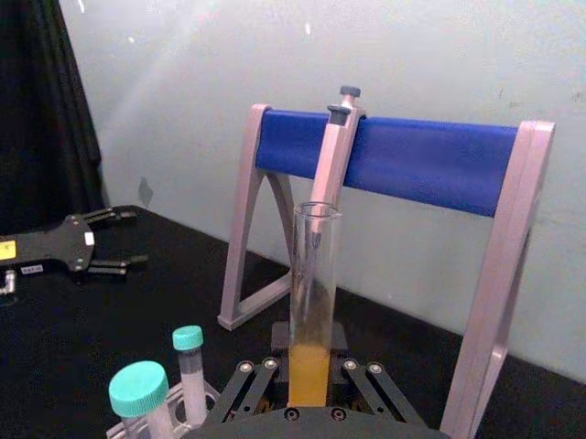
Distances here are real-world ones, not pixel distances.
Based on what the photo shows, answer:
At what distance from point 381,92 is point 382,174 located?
0.155m

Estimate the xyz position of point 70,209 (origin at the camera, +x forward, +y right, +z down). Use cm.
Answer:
(95.5, -58.7, -2.7)

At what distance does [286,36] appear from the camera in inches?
19.18

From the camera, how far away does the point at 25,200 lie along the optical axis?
0.903 metres

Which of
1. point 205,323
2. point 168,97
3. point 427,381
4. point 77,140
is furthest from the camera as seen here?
point 77,140

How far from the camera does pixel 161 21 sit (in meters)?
0.639

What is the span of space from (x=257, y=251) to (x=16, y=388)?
15.00 inches

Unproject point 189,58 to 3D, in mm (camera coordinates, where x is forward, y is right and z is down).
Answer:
(624, -177, -280)

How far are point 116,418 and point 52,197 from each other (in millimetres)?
804

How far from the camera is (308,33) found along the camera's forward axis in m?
0.465

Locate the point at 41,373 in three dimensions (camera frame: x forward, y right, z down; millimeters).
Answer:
(389, -271, 168)

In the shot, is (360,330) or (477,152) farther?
(360,330)

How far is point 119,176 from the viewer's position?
91.6 cm

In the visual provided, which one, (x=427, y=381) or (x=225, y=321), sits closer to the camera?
(x=427, y=381)

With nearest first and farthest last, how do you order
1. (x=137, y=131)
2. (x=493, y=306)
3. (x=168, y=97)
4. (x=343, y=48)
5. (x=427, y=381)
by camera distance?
1. (x=493, y=306)
2. (x=427, y=381)
3. (x=343, y=48)
4. (x=168, y=97)
5. (x=137, y=131)

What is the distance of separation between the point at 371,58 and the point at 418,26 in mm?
62

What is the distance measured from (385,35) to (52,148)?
876 mm

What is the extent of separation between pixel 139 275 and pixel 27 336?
0.171 metres

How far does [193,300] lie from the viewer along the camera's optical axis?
519 millimetres

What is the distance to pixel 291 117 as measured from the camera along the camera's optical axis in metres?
0.386

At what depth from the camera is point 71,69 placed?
86.6 centimetres

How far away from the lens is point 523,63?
13.11 inches

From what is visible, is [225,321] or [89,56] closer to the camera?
[225,321]
